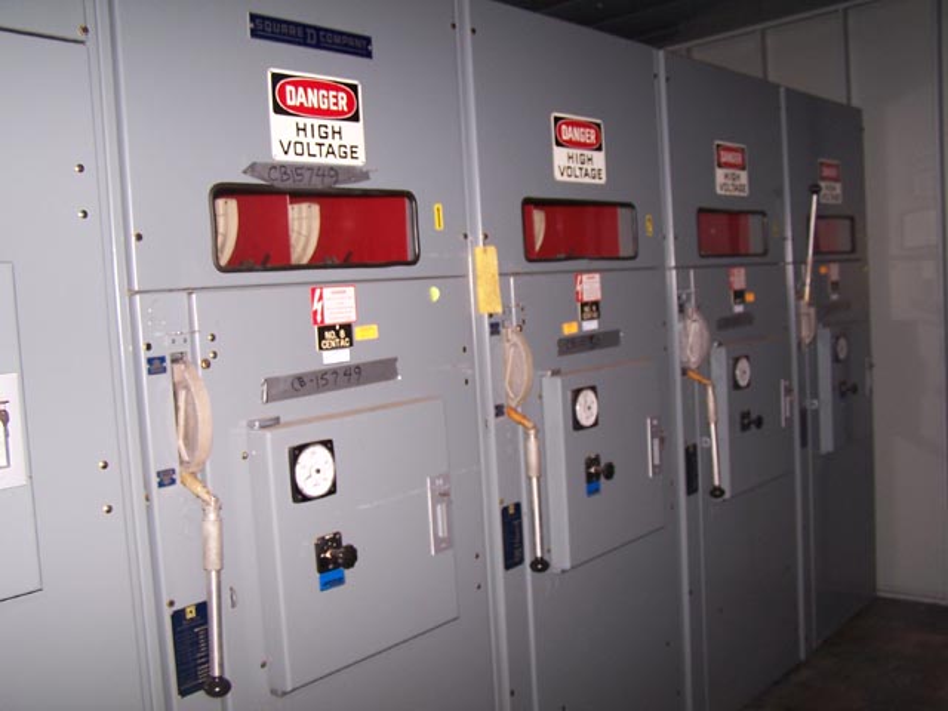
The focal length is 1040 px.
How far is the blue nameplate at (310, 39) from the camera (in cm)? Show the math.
Opposite edges: (249, 25), (373, 47)
True span ≈ 25.4 cm
Span in the image = √((373 - 249)² + (47 - 25)²) = 126 px
Depth = focal length × true span / span in the image = 1040 × 25.4 / 126 = 209.7 cm
